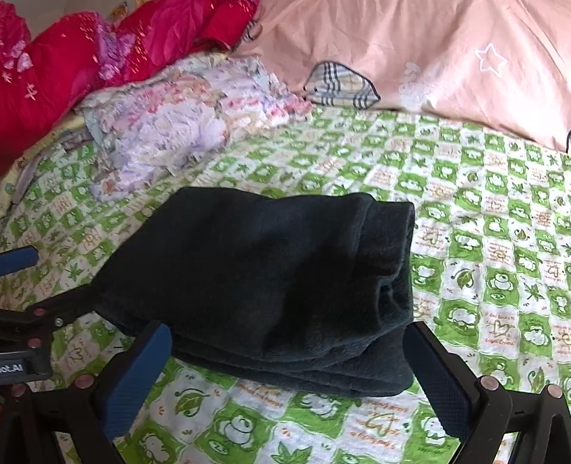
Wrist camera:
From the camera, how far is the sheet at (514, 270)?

20.6 cm from the camera.

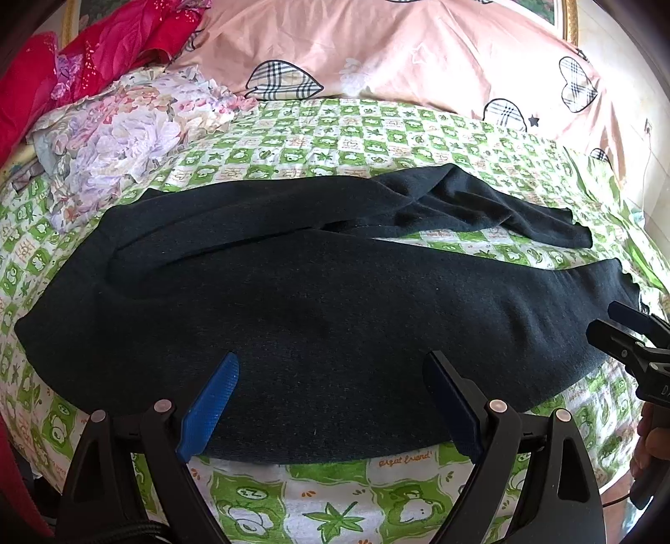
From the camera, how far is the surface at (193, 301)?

16.3 cm from the camera.

